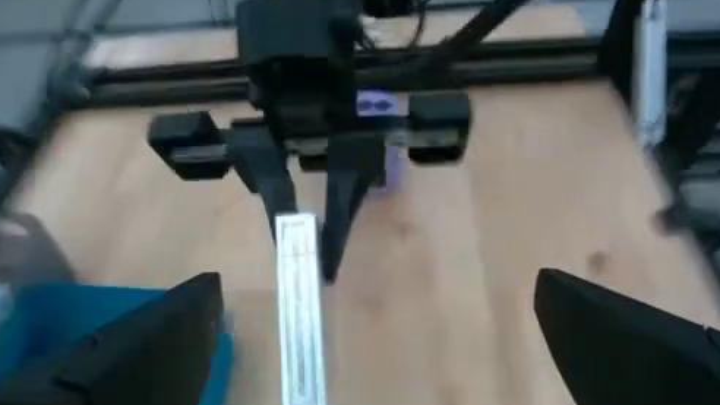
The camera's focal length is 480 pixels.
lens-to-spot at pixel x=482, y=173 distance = 512 millimeters
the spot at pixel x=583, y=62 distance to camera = 595 millimeters
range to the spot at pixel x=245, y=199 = 512 millimeters
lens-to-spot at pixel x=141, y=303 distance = 379 millimeters
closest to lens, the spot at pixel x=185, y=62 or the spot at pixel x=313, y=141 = the spot at pixel x=313, y=141
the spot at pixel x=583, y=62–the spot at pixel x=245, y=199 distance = 441 millimeters
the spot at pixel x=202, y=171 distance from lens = 301 millimeters
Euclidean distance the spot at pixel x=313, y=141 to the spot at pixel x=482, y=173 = 282 millimeters
